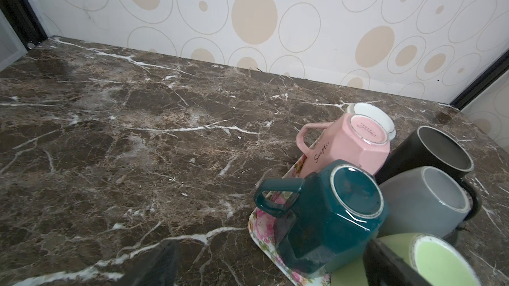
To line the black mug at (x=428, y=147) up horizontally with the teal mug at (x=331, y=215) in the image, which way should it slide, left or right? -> left
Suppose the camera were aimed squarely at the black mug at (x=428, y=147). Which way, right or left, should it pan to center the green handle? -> left
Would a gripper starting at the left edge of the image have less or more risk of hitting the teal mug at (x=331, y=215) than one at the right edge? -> less
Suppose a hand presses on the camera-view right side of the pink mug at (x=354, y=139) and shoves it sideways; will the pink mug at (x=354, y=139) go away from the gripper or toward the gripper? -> toward the gripper
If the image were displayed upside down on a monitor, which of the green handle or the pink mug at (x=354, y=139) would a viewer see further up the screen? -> the green handle
